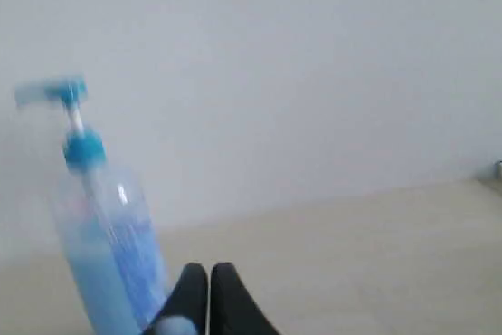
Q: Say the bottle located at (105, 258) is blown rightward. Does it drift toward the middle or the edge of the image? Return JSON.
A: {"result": "the middle"}
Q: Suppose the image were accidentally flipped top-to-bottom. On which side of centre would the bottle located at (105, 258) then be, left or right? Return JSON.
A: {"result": "left"}
